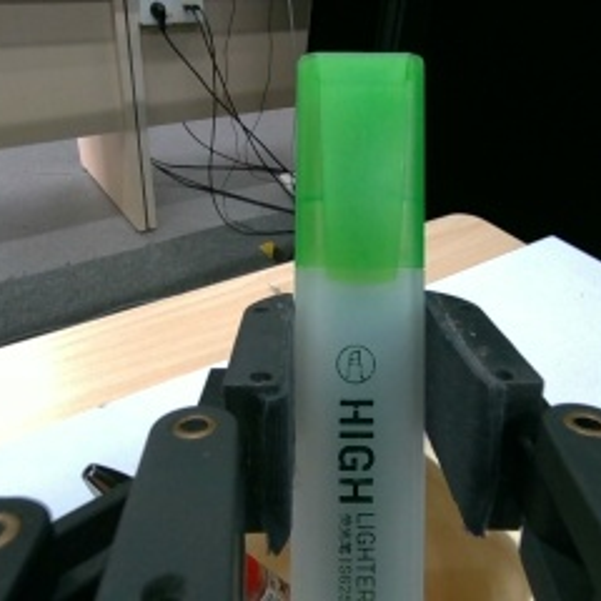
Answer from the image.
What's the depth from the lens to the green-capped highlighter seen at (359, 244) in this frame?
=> 3.4 inches
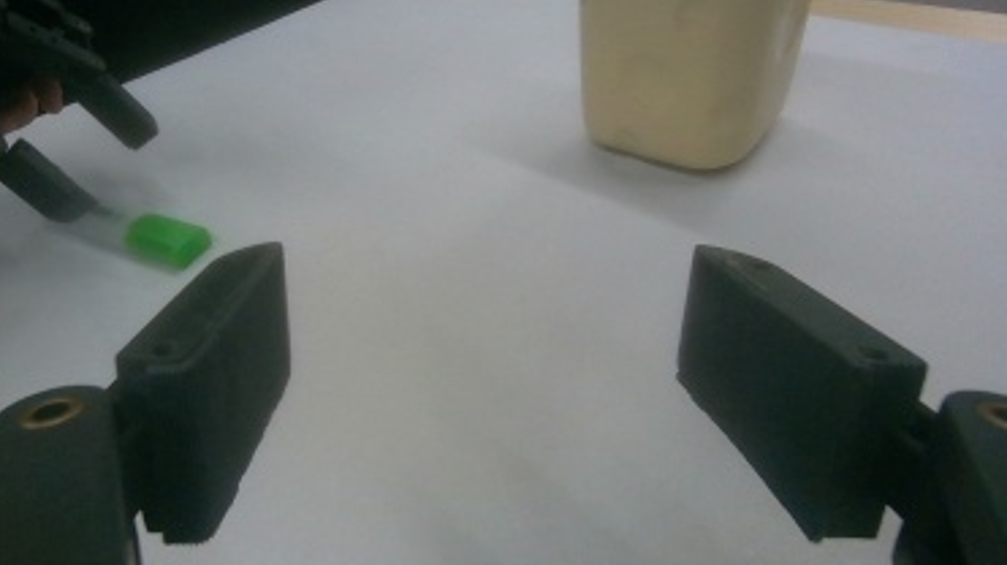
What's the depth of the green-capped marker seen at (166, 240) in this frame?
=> 11.6 inches
